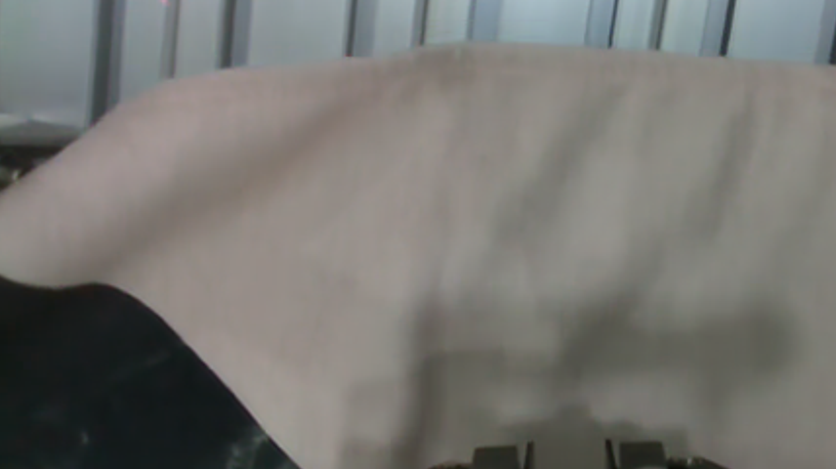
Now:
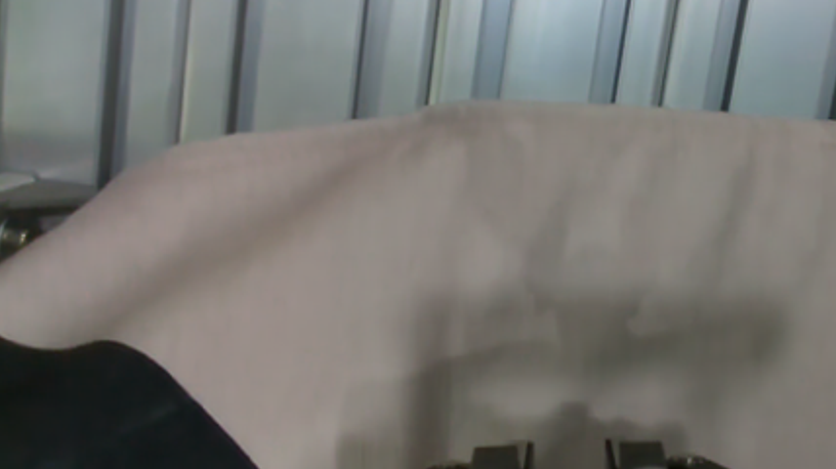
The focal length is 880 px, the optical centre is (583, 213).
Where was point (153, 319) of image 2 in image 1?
[145, 264]
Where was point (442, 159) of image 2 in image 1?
[436, 102]
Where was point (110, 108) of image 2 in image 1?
[103, 50]
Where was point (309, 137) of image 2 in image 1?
[301, 74]
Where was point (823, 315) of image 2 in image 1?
[821, 263]
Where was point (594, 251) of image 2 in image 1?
[590, 197]
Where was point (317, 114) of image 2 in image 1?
[311, 56]
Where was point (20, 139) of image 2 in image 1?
[14, 83]
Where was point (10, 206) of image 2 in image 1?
[2, 142]
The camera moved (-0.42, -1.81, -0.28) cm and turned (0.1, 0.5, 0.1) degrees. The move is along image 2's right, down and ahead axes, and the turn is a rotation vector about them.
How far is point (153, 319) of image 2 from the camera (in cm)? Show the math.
In image 1: (145, 264)
Lens distortion: small
Without the rotation = (145, 264) rotated by (-0.1, -0.5, -0.1) degrees = (135, 267)
Disparity in y = 267 − 319 = -52 px
Pixels from centre = 267 − 213 = 54 px
Depth = (focal length × move down − pixels from centre × move ahead) / disparity = (880 × (-1.81) − 54 × (-0.28)) / (-52) = (-1592.8 − (-15.12)) / (-52) = -1577.68 / (-52) = 30.3 cm
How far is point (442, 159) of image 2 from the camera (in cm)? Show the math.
In image 1: (436, 102)
Lens distortion: small
Without the rotation = (436, 102) rotated by (-0.1, -0.5, -0.1) degrees = (428, 104)
Disparity in y = 104 − 159 = -55 px
Pixels from centre = 104 − 213 = -109 px
Depth = (focal length × move down − pixels from centre × move ahead) / disparity = (880 × (-1.81) − (-109) × (-0.28)) / (-55) = (-1592.8 − 30.52) / (-55) = -1623.32 / (-55) = 29.5 cm
